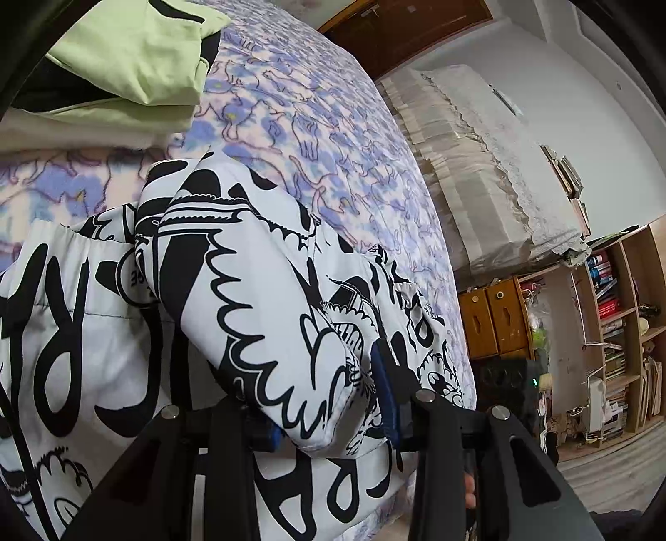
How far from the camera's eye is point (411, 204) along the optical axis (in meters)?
0.604

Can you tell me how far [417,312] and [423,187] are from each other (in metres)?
0.486

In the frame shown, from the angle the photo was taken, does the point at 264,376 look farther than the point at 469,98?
No

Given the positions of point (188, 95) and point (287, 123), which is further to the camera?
point (287, 123)

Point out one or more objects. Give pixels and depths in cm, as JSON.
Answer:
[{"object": "floral bed", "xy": [333, 137], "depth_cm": 43.1}]

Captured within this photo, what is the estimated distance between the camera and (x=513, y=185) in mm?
1006

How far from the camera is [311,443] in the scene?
8.7 centimetres

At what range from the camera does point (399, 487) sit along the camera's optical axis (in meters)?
0.240

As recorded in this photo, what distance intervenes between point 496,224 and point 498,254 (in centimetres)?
14.4

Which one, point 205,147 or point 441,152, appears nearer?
point 205,147

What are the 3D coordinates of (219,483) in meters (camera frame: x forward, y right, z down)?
(0.043, -0.027, 0.048)

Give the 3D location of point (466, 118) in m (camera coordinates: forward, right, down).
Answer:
(1.141, 0.809, -0.976)

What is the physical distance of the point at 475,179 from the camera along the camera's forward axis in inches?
41.74

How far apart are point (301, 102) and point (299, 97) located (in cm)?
1.7

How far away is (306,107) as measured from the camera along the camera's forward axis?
407 mm

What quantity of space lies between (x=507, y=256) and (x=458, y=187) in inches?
16.60

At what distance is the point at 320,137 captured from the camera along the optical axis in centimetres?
39.5

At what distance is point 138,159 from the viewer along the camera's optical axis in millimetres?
156
